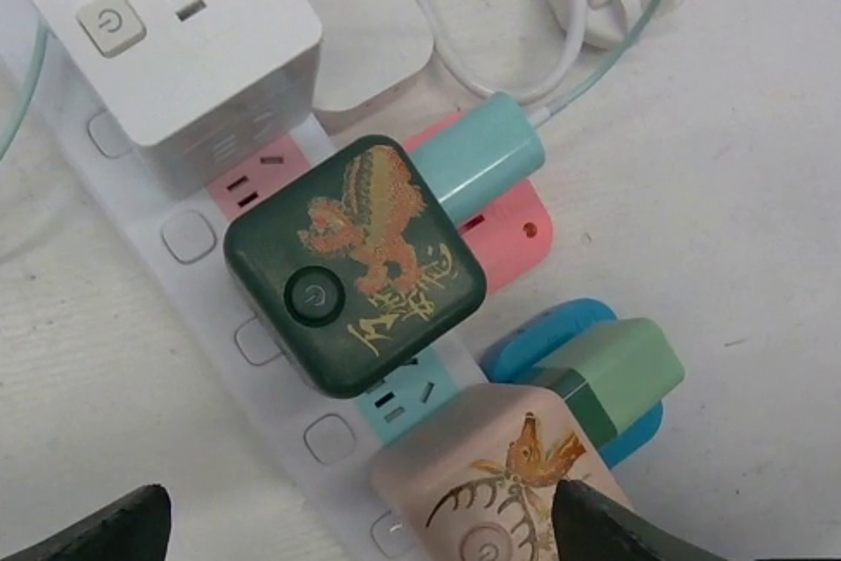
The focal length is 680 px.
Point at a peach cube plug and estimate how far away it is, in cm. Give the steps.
Location: (501, 523)
Endpoints: (430, 558), (589, 439)
Span in the image = √((589 − 430)² + (558 − 439)²) = 199 px
True span ≈ 5.7 cm
Distance = focal length × true span / span in the image = 680 × 5.7 / 199 = 19.5 cm
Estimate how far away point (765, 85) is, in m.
0.29
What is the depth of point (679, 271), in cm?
29.1
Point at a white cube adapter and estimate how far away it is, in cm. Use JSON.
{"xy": [164, 47], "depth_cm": 16.9}
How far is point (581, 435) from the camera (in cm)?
19.6
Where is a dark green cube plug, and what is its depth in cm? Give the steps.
Location: (354, 263)
Endpoints: (296, 180), (413, 356)
Span in the image = √((413 − 296)² + (356 − 180)²) = 211 px
True span ≈ 5.5 cm
Distance = focal length × true span / span in the image = 680 × 5.5 / 211 = 17.7 cm
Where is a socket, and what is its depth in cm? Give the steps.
Location: (247, 183)
Endpoints: (218, 204), (299, 150)
Span in the image = √((299 − 218)² + (204 − 150)²) = 97 px
True span ≈ 3.5 cm
Distance = focal length × true span / span in the image = 680 × 3.5 / 97 = 24.5 cm
